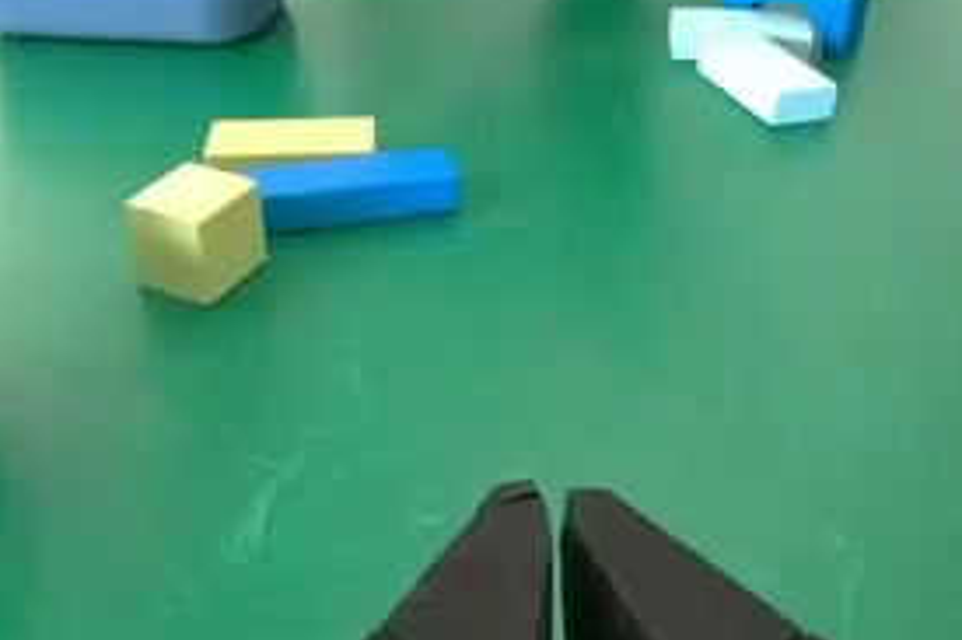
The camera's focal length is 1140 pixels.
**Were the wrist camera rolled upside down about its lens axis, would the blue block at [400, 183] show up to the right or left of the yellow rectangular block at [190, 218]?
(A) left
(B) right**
(A)

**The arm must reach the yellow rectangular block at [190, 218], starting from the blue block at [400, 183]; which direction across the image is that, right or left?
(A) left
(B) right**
(A)

